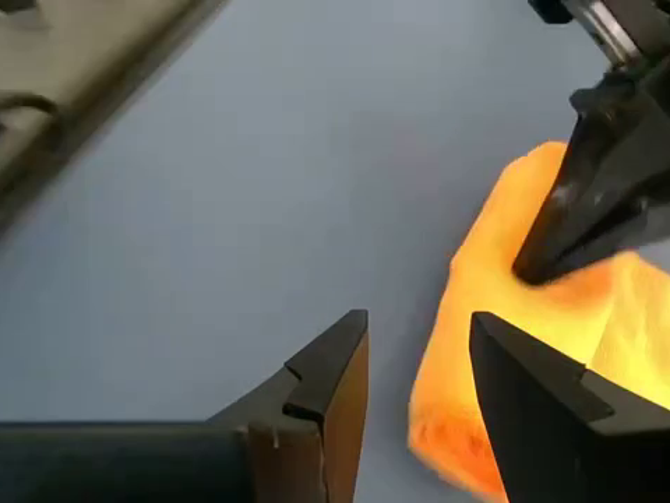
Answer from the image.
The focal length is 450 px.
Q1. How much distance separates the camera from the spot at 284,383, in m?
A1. ~0.070 metres.

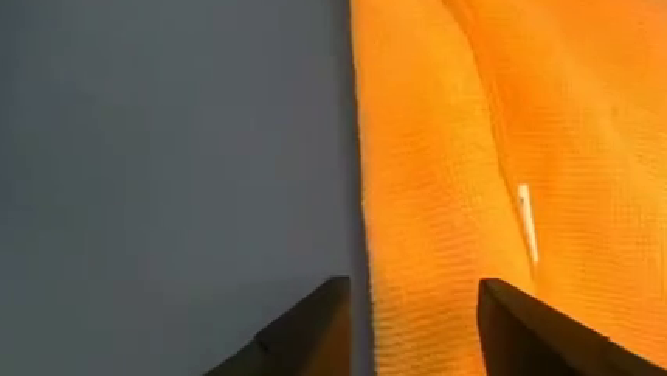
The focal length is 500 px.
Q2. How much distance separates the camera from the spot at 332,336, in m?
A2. ~0.079 metres.

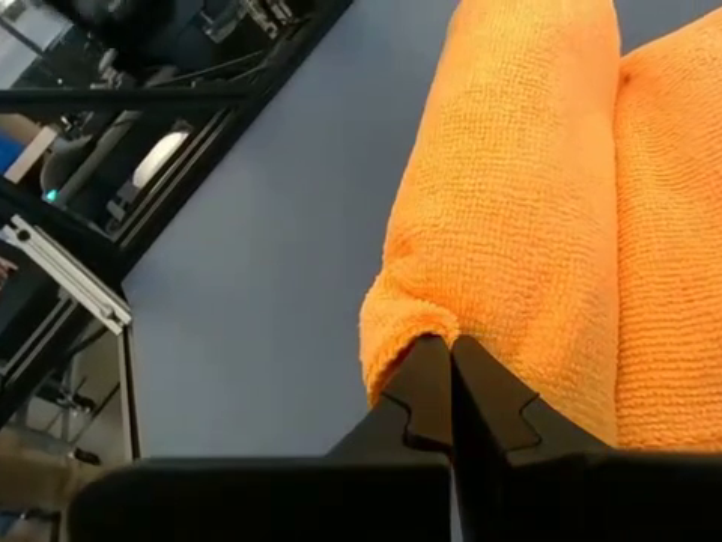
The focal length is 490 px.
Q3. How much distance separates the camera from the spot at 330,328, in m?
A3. ~0.249 metres.

